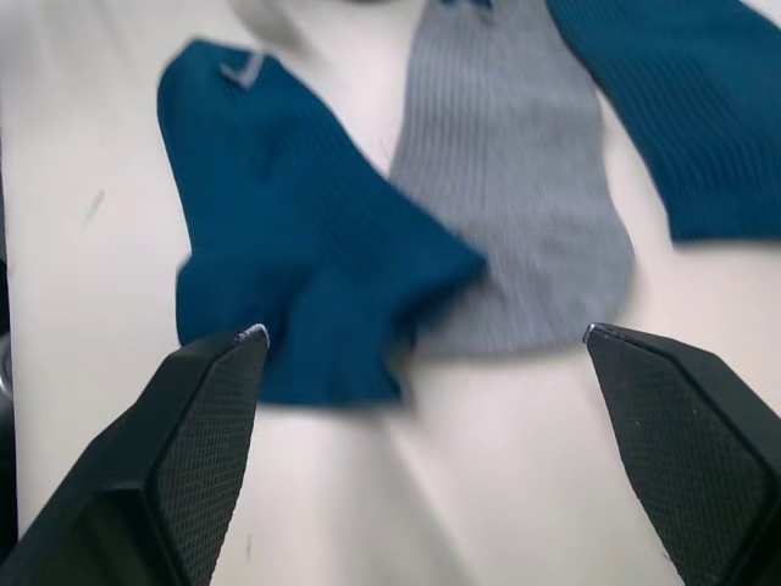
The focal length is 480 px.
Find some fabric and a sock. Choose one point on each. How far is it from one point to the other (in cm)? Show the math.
Fabric: at (687, 70), depth ≈ 18.2 cm
Sock: at (310, 249), depth ≈ 17.1 cm
Difference across the image ≈ 16.0 cm
Depth difference = 18.2 - 17.1 = 1.1 cm
Straight-line distance = √(difference across the image² + depth difference²) = √(16.0² + 1.1²) = 16.0 cm
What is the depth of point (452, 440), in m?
0.14
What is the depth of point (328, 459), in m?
0.14
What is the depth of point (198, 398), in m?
0.07
